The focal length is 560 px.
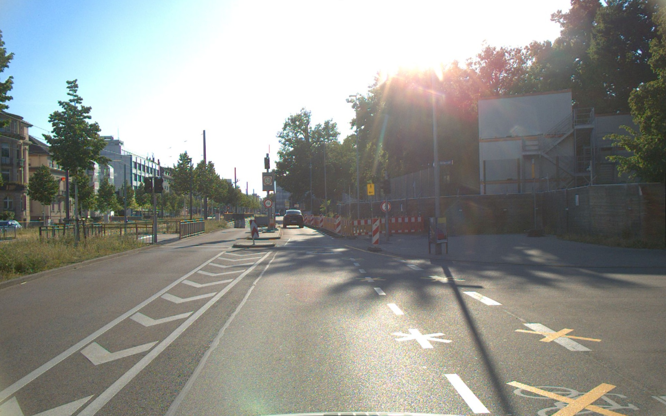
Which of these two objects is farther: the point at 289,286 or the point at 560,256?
the point at 560,256

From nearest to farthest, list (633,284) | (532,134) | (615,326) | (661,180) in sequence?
(615,326), (633,284), (661,180), (532,134)

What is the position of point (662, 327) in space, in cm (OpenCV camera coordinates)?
(420, 152, 725)

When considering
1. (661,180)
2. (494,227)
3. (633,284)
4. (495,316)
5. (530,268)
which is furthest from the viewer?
(494,227)

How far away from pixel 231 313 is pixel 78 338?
87.4 inches

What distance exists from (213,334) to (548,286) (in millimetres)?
7544

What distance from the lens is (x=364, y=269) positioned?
1511cm

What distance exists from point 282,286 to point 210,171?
5264 cm

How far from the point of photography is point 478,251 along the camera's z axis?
66.9 ft

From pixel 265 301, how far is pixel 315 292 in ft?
4.38

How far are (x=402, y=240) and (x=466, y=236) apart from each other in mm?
3573

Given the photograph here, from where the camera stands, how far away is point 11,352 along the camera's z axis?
6.28 m

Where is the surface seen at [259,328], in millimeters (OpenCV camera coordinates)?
(-1036, 1553, 7380)

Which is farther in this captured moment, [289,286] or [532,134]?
[532,134]

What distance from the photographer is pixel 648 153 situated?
1912 centimetres

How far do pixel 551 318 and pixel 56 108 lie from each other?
66.4 feet

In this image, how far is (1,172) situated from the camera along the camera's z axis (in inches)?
1617

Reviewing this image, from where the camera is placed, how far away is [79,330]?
7281 millimetres

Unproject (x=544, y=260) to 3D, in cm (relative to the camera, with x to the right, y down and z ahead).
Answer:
(650, 169, 1763)

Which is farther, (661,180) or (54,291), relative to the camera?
(661,180)

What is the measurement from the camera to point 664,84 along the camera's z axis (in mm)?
19904

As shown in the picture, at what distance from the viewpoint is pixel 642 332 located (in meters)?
6.94

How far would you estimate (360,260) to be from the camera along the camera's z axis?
1805 centimetres
